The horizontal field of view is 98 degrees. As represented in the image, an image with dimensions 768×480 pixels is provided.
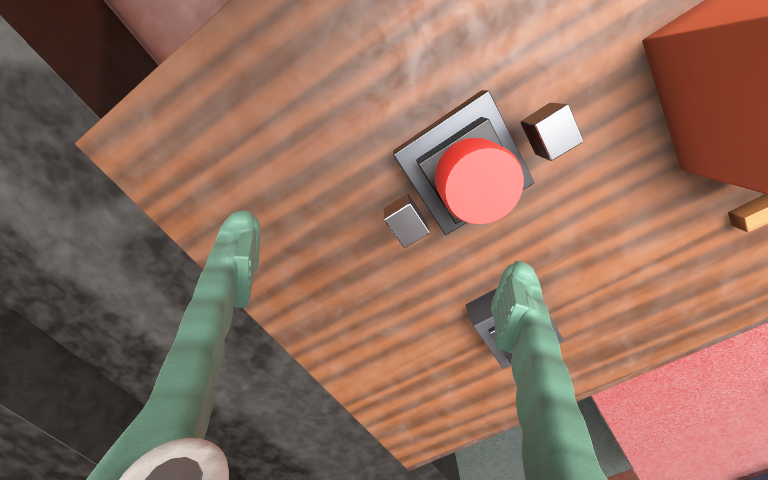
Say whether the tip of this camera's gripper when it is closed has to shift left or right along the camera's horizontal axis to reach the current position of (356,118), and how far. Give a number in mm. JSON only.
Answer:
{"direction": "left", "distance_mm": 33}

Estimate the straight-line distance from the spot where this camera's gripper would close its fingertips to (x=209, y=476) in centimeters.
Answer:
12.4

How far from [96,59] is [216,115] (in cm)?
74.2

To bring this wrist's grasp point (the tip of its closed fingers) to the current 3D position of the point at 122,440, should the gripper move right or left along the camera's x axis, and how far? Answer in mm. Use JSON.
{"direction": "left", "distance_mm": 50}

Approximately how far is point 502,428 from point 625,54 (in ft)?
2.113

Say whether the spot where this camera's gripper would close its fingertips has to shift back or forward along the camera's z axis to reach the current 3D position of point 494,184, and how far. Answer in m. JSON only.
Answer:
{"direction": "forward", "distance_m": 0.157}

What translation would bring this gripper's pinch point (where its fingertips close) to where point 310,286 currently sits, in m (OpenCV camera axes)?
(-0.113, 0.060, 0.340)

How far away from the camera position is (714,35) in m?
0.302

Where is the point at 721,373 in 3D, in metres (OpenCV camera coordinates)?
(1.092, 0.432, 1.078)

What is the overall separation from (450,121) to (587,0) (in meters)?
0.194

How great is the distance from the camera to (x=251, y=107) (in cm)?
41.0

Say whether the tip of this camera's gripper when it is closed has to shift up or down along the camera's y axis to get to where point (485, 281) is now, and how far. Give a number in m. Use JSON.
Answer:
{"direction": "down", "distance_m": 0.052}

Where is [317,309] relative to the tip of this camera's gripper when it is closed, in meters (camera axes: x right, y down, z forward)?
(-0.105, 0.099, 0.358)

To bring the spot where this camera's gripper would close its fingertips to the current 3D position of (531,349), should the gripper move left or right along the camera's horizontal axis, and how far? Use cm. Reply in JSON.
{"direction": "right", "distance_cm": 5.5}

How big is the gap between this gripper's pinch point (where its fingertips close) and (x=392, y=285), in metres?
0.345

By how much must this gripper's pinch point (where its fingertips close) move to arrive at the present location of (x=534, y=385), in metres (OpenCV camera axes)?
(0.049, 0.034, -0.070)

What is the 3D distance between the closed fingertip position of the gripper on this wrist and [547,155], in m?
0.258

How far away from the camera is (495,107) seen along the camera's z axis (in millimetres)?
383

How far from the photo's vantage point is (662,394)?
3.661 feet

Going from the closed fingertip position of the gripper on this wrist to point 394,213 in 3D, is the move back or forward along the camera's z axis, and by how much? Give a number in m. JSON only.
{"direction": "forward", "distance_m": 0.191}
